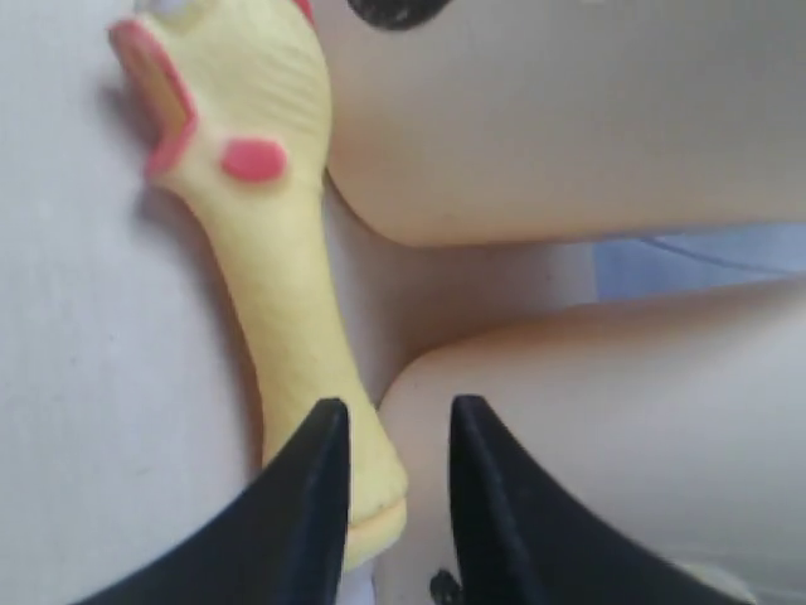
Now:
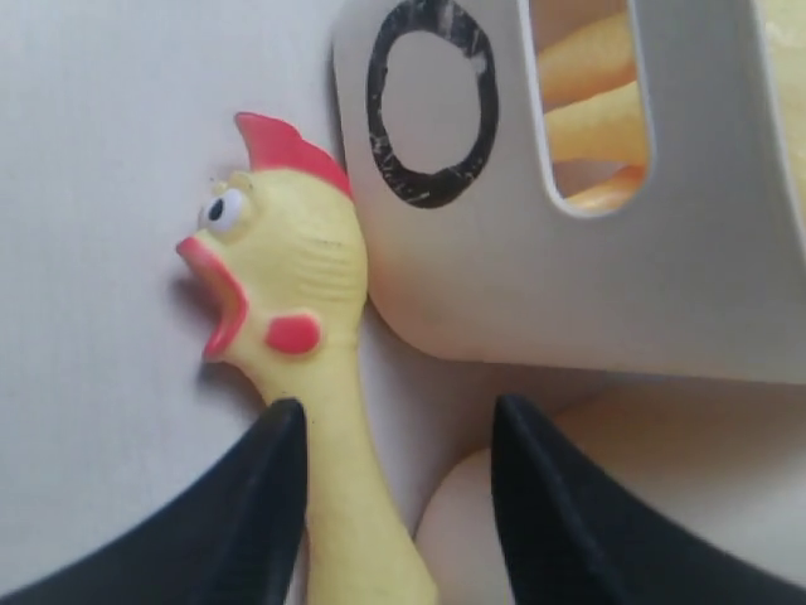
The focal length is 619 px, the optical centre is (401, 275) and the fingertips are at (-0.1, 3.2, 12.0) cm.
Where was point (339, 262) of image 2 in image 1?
[308, 81]
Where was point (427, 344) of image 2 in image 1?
[389, 223]
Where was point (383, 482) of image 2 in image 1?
[350, 350]
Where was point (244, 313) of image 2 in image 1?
[195, 126]
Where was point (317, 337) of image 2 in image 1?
[283, 166]
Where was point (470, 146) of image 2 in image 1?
out of view
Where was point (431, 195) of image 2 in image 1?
[409, 15]
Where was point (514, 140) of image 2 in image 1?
out of view
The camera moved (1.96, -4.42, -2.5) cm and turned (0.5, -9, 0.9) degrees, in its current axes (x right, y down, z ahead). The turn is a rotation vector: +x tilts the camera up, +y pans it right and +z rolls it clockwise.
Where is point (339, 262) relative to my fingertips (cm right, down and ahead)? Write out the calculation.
In image 1: (308, 81)
Lens distortion: small
With the camera's turn undone = (308, 81) rotated by (-0.5, 9, -0.9) degrees = (403, 90)
Shift in y = 90 - 262 = -172 px
Pixels from centre = 90 - 275 = -185 px
Depth = (focal length * move down - pixels from centre * move ahead) / shift = (619 * (-4.42) - (-185) * (-2.5)) / (-172) = (-2735.98 - 462.5) / (-172) = -3198.48 / (-172) = 18.6 cm
Right of the camera = (x - centre x) * depth / focal length = (339 - 401) * 18.6 / 619 = -1.9 cm
Down from the camera = (y - centre y) * depth / focal length = (262 - 275) * 18.6 / 619 = -0.4 cm
From the fingertips = (right, down, depth) - fingertips = (-1.9, -0.4, 18.6) - (-0.1, 3.2, 12.0) = (-1.8, -3.6, 6.6) cm
Would closing now pinch that exact spot? no
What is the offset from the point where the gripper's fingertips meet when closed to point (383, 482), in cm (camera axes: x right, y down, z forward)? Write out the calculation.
In image 1: (350, 350)
Lens distortion: small
With the camera's turn undone = (350, 350) rotated by (-0.5, 9, -0.9) degrees = (449, 355)
Shift in y = 355 - 482 = -127 px
Pixels from centre = 355 - 275 = 80 px
Depth = (focal length * move down - pixels from centre * move ahead) / shift = (619 * (-4.42) - 80 * (-2.5)) / (-127) = (-2735.98 - (-200)) / (-127) = -2535.98 / (-127) = 20.0 cm
Right of the camera = (x - centre x) * depth / focal length = (383 - 401) * 20.0 / 619 = -0.6 cm
Down from the camera = (y - centre y) * depth / focal length = (482 - 275) * 20.0 / 619 = 6.7 cm
From the fingertips = (right, down, depth) - fingertips = (-0.6, 6.7, 20.0) - (-0.1, 3.2, 12.0) = (-0.5, 3.5, 8.0) cm
Would closing now pinch that exact spot? no
